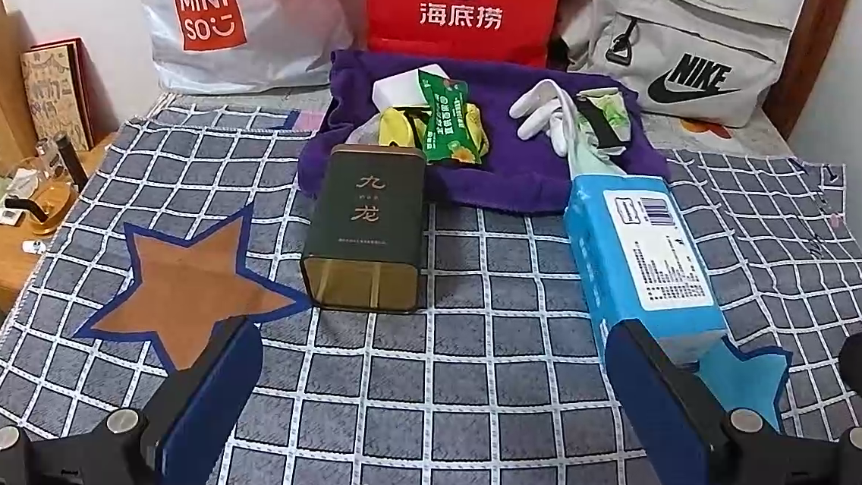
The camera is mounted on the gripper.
Question: After an up-down flip of the picture, where would the orange star sit relative to the blue tissue pack: right or left?
Answer: Left.

Question: If the photo were a map with north at the top, would the white glove be north of the blue tissue pack?
Answer: Yes.

Question: Counting objects from the left edge of the photo, would the orange star be counted before the blue tissue pack?
Answer: Yes.

Question: If a portrait-mode effect kept the foreground crisp and blurred the background, which of the blue tissue pack or the white glove would end up sharper?
Answer: The blue tissue pack.

